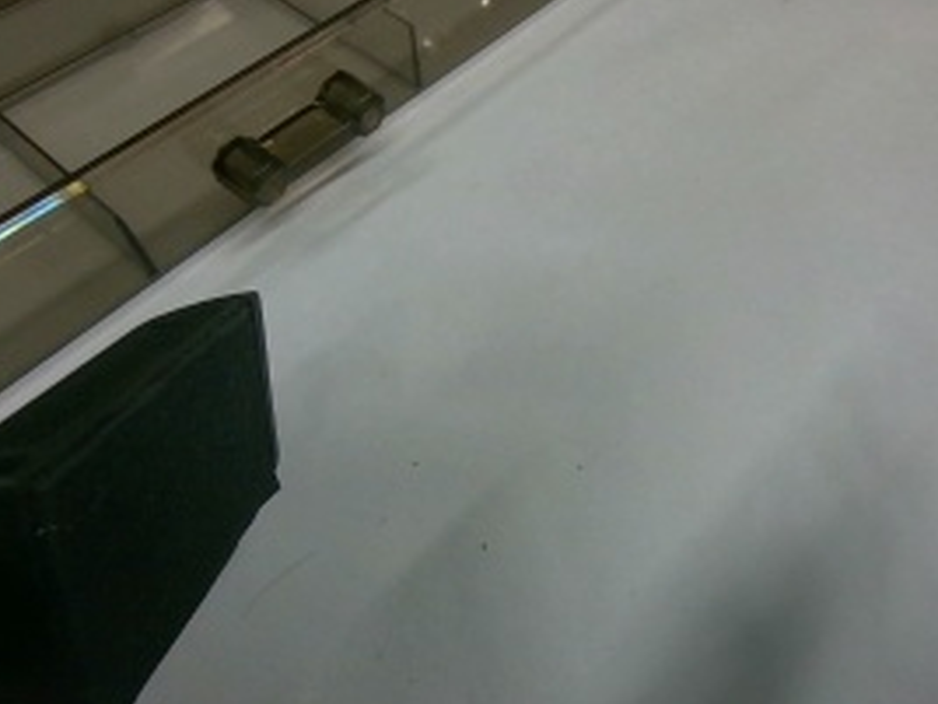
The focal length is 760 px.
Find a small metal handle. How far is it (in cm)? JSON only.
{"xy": [257, 162], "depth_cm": 14.0}
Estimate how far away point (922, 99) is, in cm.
18.7
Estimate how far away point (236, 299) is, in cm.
7.5
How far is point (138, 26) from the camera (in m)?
0.19
